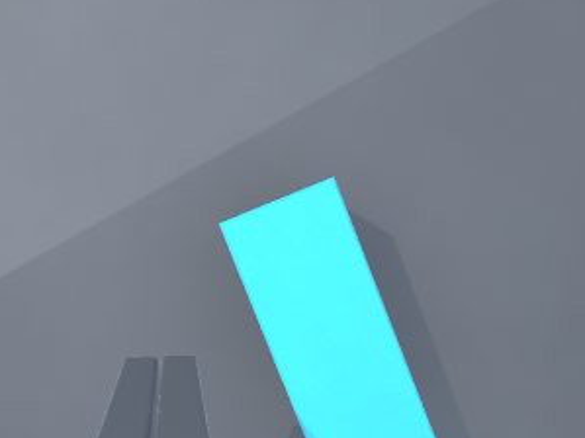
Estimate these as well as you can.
What distance is the block at (329, 337) from the camera at in centimeters?
Answer:
14.2 cm
What distance is the spot at pixel (300, 292) from the camera at in centimeters?
Answer:
14.1 cm
What distance is the spot at pixel (452, 116) from the camera at in centimeters?
Answer:
18.5 cm
What distance is the spot at pixel (310, 264) from the camera at in centimeters?
Answer:
14.2 cm
What distance is the spot at pixel (533, 173) from the camera at in centimeters?
Answer:
18.7 cm
What distance is the spot at pixel (503, 223) from the camera at in centimeters?
Answer:
18.6 cm
what is distance of the spot at pixel (135, 309) to the camera
Measure in centimeters.
Answer:
17.0 cm
If I drew a straight line from the spot at pixel (533, 173) to the block at (329, 337), how long would it be in centimeters?
Answer:
9.0 cm
